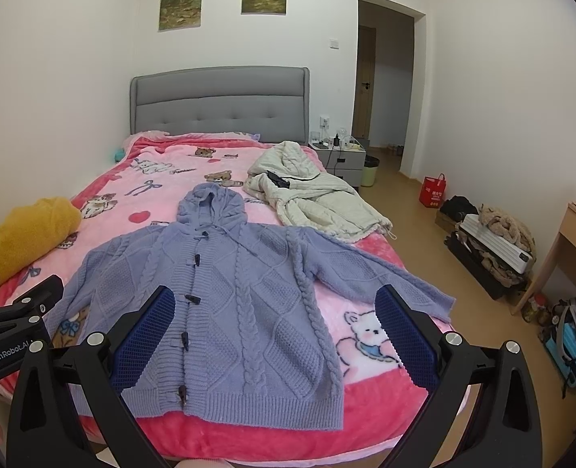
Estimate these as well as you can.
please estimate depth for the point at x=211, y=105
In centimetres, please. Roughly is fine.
Approximately 181 cm
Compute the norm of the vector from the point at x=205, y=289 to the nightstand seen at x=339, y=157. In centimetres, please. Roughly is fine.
Approximately 179 cm
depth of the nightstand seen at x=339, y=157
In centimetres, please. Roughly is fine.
Approximately 201 cm
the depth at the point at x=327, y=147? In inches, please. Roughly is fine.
Approximately 79 in
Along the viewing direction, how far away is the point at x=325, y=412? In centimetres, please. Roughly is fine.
Approximately 31 cm
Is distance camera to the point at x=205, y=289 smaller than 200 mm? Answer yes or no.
No
